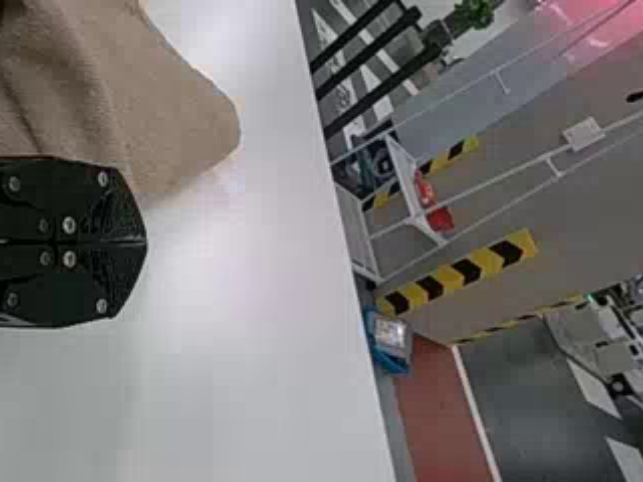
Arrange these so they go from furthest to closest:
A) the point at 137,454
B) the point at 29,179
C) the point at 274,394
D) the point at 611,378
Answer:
the point at 611,378 > the point at 274,394 > the point at 137,454 > the point at 29,179

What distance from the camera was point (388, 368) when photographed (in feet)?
6.76

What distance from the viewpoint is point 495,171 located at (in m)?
2.13

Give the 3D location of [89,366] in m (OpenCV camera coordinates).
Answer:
(-0.112, 0.061, 0.203)

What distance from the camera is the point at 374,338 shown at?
1.99 meters

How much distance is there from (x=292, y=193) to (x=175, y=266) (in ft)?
0.61

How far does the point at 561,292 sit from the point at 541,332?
3.56m

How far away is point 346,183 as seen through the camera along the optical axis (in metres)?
2.72

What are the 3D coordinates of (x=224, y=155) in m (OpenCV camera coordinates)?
(-0.085, -0.074, 0.372)

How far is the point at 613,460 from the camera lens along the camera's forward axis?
497.5cm

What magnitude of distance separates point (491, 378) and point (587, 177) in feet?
6.36

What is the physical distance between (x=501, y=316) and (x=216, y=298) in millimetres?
2464

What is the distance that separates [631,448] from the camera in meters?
6.10

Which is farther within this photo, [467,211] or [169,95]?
[467,211]

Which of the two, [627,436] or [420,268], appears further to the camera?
[627,436]

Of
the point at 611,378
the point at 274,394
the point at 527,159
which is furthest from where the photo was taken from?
the point at 611,378

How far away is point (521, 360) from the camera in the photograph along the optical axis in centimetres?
412.4

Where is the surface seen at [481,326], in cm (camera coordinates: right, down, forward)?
(90.7, 48.9, 255.7)

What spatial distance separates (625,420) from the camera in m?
6.76

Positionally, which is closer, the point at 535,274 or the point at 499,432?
the point at 535,274

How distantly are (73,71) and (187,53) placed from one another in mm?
201

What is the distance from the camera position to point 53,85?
0.763ft

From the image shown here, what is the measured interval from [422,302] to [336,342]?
6.166 feet
